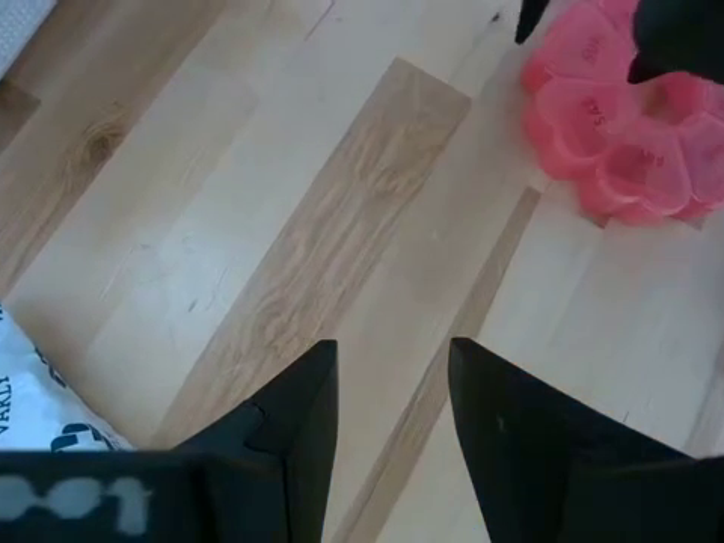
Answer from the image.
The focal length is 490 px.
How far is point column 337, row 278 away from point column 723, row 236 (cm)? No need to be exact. about 20 cm
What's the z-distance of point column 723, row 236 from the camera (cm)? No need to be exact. about 25 cm
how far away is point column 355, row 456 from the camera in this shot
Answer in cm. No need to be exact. about 21 cm
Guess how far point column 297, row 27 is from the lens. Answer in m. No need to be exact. about 0.25 m
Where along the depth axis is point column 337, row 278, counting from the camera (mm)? about 227 mm
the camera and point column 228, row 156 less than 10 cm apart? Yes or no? no
